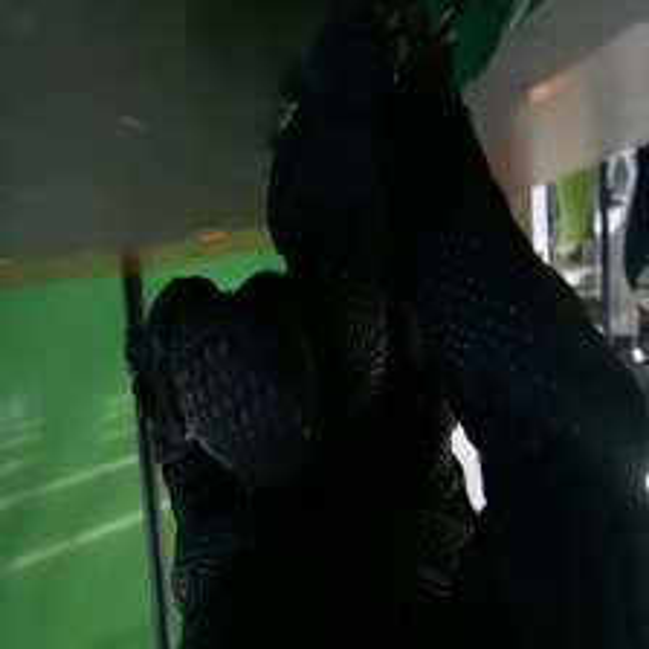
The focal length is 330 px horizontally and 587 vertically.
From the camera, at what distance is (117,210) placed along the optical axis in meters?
0.210

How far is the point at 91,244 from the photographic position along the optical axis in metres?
0.264

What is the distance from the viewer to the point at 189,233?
29.1cm

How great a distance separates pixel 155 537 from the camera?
40.5 cm

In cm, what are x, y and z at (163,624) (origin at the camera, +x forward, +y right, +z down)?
(40.9, -20.7, 21.5)

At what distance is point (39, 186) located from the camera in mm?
163

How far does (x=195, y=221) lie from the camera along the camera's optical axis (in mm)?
261

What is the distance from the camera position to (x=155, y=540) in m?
0.405

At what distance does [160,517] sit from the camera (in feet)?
1.331

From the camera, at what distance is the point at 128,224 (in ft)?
0.781
